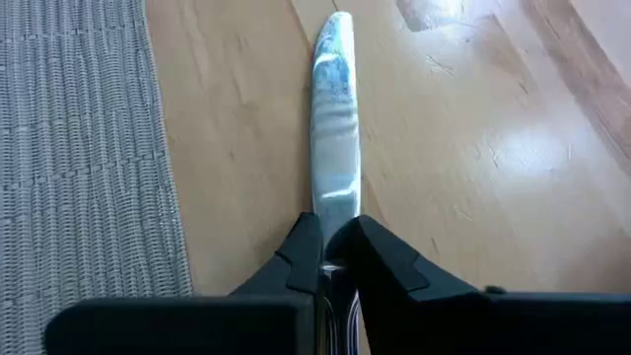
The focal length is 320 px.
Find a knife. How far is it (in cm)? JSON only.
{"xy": [333, 128], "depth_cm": 10.0}
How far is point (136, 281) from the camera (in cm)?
8.5
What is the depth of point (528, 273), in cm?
10.3
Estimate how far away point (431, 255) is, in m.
0.099
